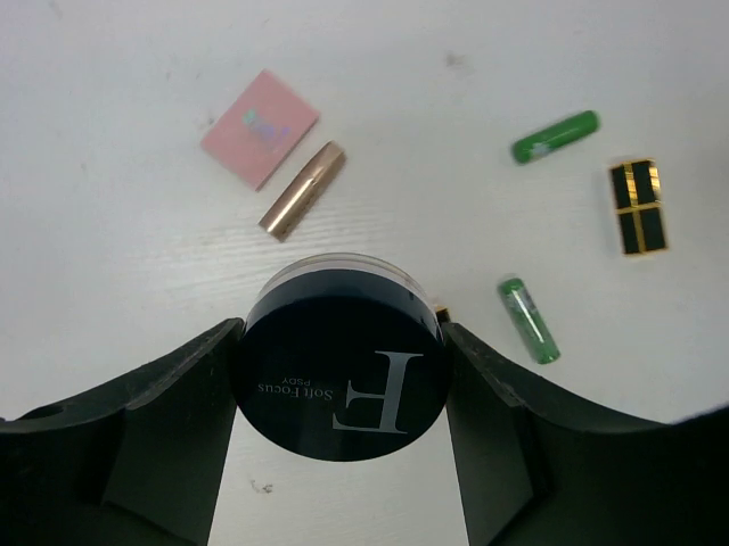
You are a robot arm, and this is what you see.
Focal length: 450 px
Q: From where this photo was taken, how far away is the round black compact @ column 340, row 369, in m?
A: around 0.122 m
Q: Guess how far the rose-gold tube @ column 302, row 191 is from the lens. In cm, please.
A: around 31.4 cm
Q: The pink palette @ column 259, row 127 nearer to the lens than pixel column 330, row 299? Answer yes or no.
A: no
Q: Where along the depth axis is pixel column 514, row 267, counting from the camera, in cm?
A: around 34.8 cm
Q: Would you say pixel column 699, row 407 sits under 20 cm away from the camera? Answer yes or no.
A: no
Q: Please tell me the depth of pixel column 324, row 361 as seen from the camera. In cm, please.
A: around 12.1 cm
